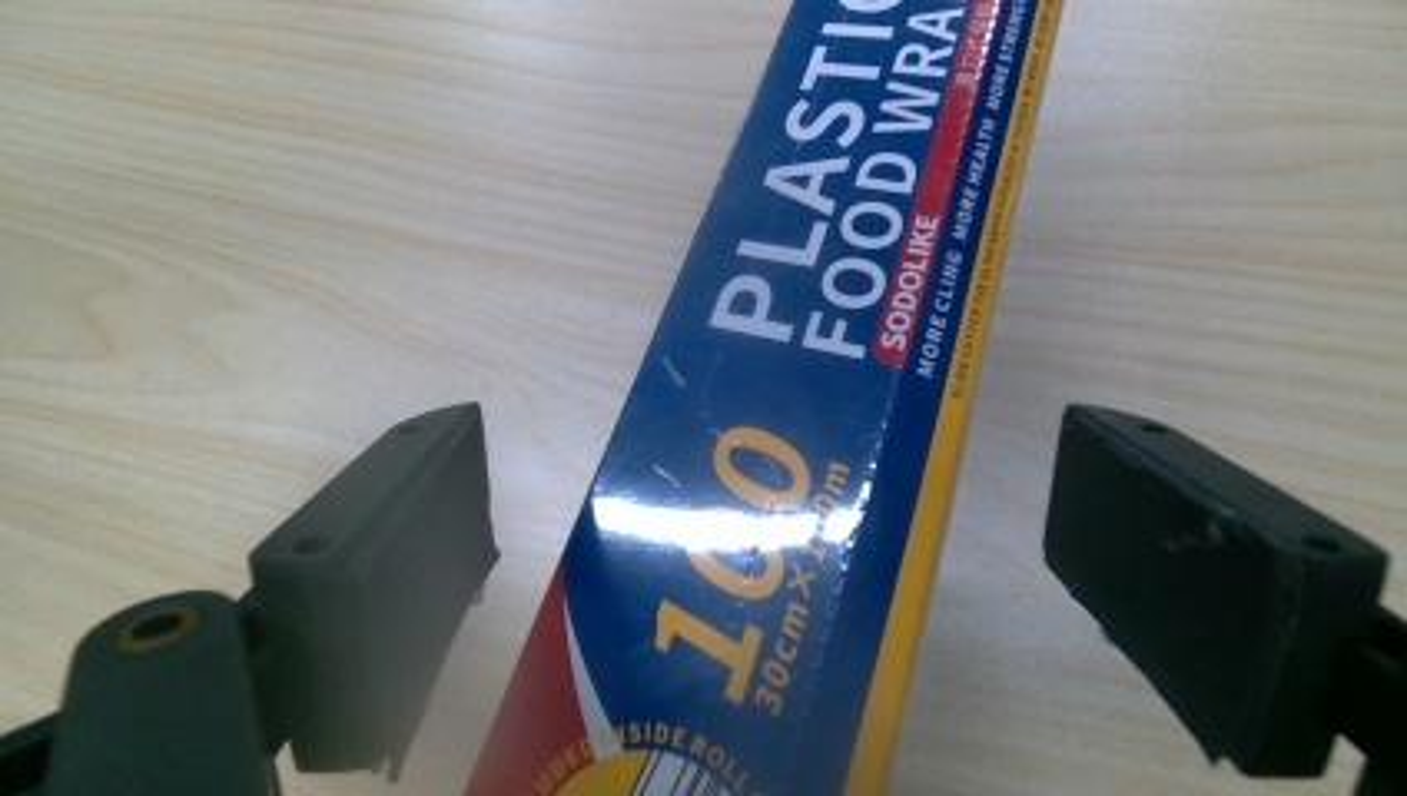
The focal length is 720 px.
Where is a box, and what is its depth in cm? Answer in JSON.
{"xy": [711, 678], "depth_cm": 9.3}
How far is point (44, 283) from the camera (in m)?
0.20
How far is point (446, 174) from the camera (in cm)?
20.3
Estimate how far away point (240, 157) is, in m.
0.21
